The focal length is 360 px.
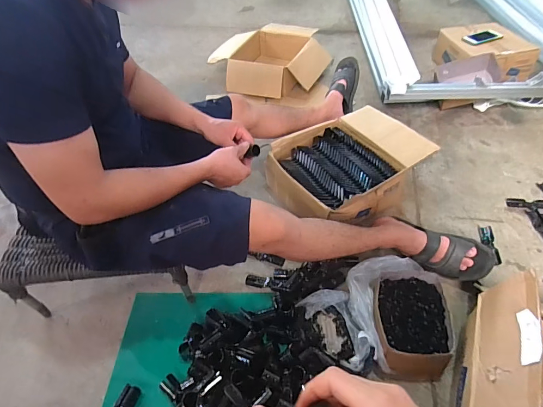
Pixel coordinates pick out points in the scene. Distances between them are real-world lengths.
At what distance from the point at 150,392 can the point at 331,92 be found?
1.090 meters

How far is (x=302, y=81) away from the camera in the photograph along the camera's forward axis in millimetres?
1505

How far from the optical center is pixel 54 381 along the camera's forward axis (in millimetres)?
791

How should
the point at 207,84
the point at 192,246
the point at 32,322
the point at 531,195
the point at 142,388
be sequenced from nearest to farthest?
the point at 192,246 → the point at 142,388 → the point at 32,322 → the point at 531,195 → the point at 207,84

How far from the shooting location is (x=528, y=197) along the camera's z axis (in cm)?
110.7

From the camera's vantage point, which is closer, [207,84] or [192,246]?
[192,246]

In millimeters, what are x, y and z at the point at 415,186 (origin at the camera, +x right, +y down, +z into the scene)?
(452, -52, 1143)

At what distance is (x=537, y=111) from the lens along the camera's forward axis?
4.549 ft

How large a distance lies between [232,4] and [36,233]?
2.138m

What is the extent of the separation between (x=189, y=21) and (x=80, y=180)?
1916 millimetres

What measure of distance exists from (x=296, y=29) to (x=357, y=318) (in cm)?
137.2

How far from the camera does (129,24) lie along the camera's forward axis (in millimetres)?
2035

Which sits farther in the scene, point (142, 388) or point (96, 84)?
point (142, 388)

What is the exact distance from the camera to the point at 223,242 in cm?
70.8

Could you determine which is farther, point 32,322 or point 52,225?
point 32,322

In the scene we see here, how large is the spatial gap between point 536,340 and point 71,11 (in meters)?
0.866

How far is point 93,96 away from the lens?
0.585 meters

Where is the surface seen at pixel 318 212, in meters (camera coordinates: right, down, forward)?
(0.127, 0.024, 0.971)

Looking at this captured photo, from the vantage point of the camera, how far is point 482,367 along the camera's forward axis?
2.109 ft

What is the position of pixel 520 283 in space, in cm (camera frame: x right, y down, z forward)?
(44.9, 14.4, 66.3)

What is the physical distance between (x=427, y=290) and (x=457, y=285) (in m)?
0.135

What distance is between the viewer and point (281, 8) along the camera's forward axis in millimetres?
2321

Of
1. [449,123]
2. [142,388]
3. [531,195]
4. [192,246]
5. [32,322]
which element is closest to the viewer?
[192,246]
